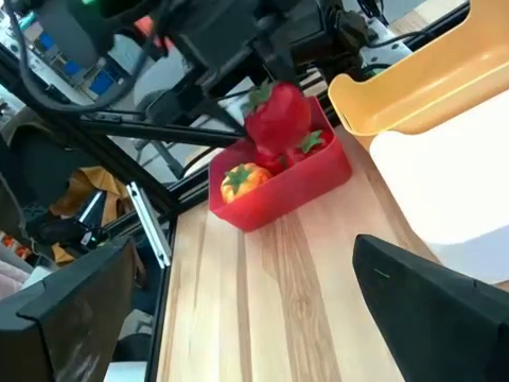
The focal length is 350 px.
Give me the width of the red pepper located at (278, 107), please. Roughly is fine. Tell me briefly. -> 63 mm wide.
